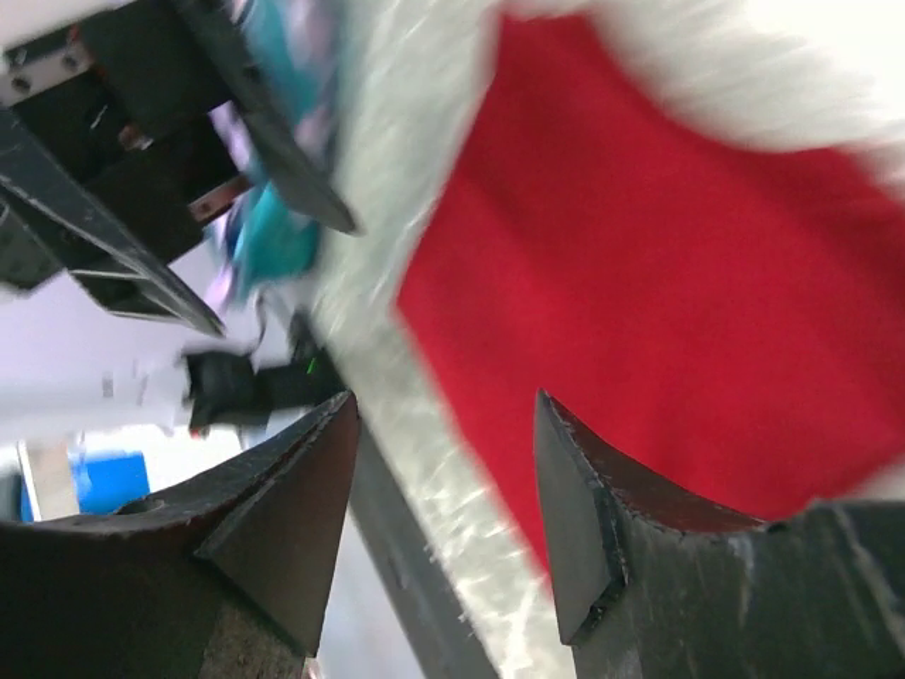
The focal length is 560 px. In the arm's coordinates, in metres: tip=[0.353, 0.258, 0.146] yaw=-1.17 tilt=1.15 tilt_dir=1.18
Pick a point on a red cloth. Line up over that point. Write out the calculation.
Red cloth: pixel (679, 283)
Spot straight below the gripper: (711, 356)
Gap right in the picture ≈ -0.016 m
Gap up in the picture ≈ 0.026 m
Picture right, in the arm's axes = (cos(yaw), sin(yaw)) = (cos(-1.17), sin(-1.17)) = (0.390, -0.921)
Picture up, in the arm's axes = (-sin(yaw), cos(yaw)) = (0.921, 0.390)
Move = gap right × picture right + gap up × picture up = -0.016 × (0.390, -0.921) + 0.026 × (0.921, 0.390) = (0.018, 0.025) m
Goal = tip + move = (0.353, 0.258) + (0.018, 0.025) = (0.371, 0.283) m
Length of the move = √(0.018² + 0.025²) = 0.031 m
Lined up to begin with (within 0.02 m)? 0.031 ≥ 0.02, so no
